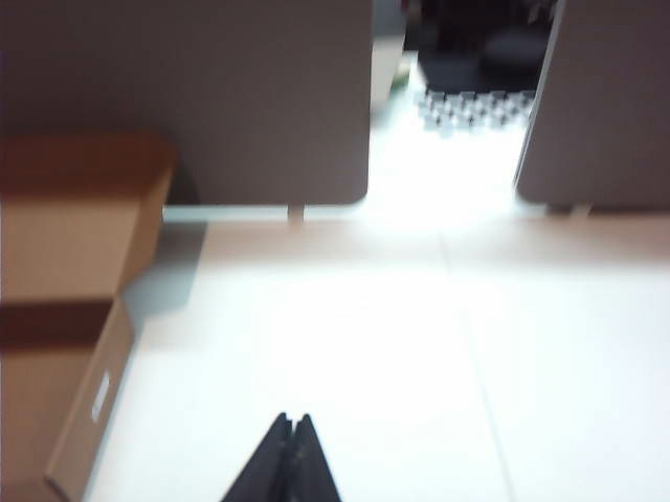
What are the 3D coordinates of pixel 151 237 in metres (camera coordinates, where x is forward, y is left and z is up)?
(0.502, 0.199, 0.012)

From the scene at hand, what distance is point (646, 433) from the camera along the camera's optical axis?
1.408ft

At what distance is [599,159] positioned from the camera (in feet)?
2.103

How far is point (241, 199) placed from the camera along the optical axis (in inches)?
25.70

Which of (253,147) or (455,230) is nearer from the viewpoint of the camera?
(253,147)

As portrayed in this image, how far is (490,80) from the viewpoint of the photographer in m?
1.129

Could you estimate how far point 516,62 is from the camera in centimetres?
109.9

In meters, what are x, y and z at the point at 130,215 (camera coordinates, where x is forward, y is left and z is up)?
(0.564, 0.248, 0.040)

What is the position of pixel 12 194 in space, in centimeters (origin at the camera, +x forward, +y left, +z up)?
(58.8, 40.5, 6.8)

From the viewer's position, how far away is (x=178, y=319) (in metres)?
0.537

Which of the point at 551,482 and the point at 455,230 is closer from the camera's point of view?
the point at 551,482

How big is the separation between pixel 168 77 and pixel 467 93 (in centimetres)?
72.7

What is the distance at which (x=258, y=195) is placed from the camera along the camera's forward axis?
64.8 cm

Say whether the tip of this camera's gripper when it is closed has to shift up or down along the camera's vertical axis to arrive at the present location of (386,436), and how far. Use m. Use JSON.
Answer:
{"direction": "down", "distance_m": 0.130}

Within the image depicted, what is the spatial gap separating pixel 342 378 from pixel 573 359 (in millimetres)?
239

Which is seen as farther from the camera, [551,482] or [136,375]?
[136,375]

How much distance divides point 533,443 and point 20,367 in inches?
19.73

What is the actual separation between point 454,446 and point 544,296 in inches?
9.24

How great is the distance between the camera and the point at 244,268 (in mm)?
606

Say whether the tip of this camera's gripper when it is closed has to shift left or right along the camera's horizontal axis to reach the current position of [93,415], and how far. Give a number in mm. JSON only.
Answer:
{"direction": "left", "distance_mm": 199}

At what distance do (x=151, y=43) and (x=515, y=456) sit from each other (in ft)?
1.792

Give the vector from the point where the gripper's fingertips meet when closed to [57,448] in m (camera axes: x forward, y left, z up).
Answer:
(0.255, 0.200, -0.109)

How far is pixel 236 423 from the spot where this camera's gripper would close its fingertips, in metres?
0.373

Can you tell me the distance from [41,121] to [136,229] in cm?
18.7

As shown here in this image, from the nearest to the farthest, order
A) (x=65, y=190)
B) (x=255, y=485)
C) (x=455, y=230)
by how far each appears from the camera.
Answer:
(x=255, y=485)
(x=65, y=190)
(x=455, y=230)

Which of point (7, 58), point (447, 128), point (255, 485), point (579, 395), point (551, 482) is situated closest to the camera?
point (255, 485)

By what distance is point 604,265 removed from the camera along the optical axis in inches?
24.07
